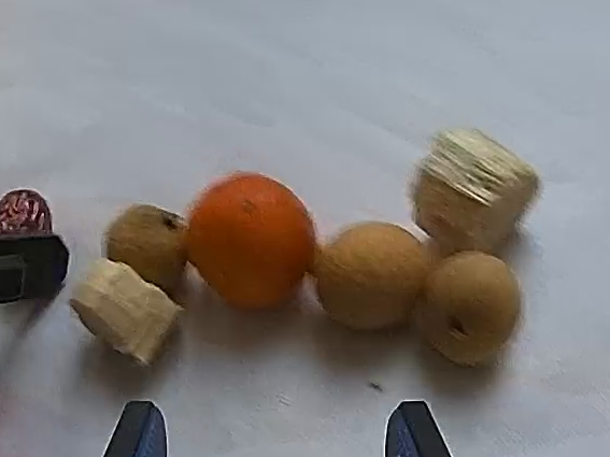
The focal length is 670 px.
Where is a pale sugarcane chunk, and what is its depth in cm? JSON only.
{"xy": [477, 186], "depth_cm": 15.3}
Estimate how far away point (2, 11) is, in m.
0.291
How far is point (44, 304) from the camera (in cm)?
19.2
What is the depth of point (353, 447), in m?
0.152
